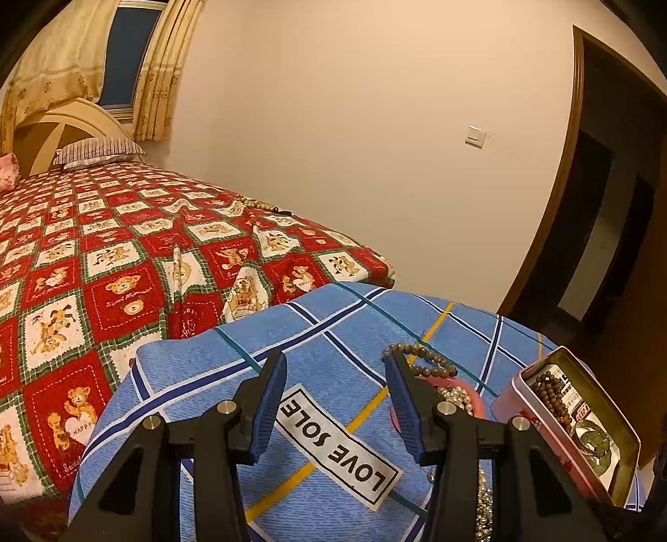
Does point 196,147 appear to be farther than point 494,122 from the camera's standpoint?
Yes

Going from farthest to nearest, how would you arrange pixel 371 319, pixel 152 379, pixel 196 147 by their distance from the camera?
1. pixel 196 147
2. pixel 371 319
3. pixel 152 379

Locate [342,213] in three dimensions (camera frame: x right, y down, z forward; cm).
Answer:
(5.2, -32.4, 144.9)

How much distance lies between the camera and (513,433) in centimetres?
5.4

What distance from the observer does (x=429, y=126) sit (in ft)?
3.55

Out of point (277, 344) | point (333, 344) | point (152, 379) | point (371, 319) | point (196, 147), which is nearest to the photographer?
point (152, 379)

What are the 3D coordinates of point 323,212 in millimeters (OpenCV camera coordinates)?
(-57, -342, 1508)

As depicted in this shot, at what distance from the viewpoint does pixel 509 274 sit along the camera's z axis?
3.552ft

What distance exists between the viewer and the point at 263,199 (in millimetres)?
1706

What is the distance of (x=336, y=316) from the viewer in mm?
249

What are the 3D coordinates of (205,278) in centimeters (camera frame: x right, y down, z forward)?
(-14.2, 0.6, 26.7)

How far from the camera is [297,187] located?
1547 mm

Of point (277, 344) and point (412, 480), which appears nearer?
point (412, 480)

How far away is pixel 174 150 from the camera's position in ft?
5.44

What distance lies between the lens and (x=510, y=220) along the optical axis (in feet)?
3.34

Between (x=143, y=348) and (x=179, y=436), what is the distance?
109mm

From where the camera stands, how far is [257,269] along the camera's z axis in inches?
12.31

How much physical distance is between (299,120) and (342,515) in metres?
1.69

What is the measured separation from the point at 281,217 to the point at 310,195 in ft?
3.36

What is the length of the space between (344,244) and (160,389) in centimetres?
41.8

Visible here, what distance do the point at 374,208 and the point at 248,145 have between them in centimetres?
103.0

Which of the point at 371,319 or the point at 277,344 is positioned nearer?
the point at 277,344

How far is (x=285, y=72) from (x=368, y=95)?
2.085ft
